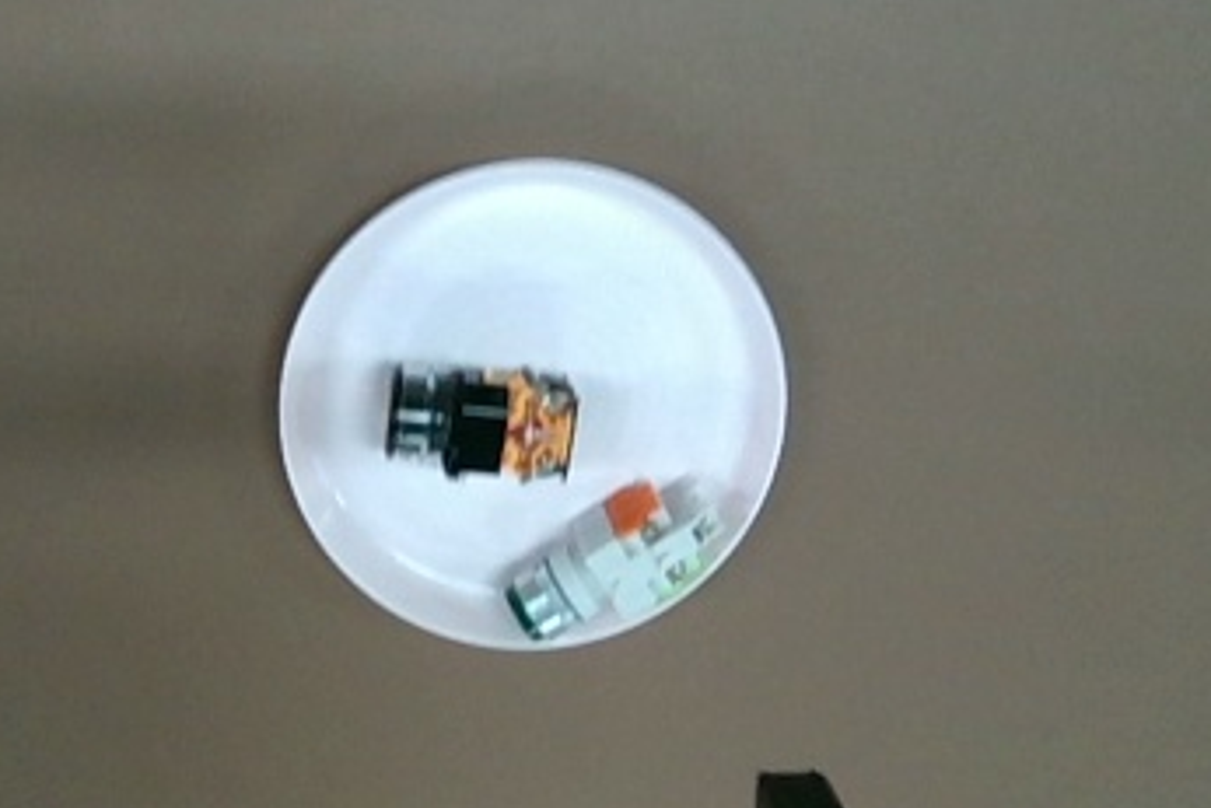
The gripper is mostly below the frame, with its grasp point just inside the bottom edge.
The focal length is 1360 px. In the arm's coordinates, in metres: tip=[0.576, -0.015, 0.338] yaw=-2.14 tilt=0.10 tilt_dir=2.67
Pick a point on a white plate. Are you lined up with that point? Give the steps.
White plate: pixel (582, 271)
Where the gripper would land: (397, 281)
Error right in the image ≈ 0.068 m
Error up in the image ≈ 0.002 m
Image right, in the arm's axes = (cos(yaw), sin(yaw)) = (cos(-2.14), sin(-2.14)) = (-0.539, -0.842)
Image up, in the arm's axes = (-sin(yaw), cos(yaw)) = (0.842, -0.539)
Move = error right × image right + error up × image up = 0.068 × (-0.539, -0.842) + 0.002 × (0.842, -0.539) = (-0.035, -0.058) m
New position = tip + move = (0.576, -0.015) + (-0.035, -0.058) = (0.541, -0.073) m
Distance to move = √((-0.035)² + (-0.058)²) = 0.068 m
Lined up (within 0.02 m)? 0.068 ≥ 0.02, so no
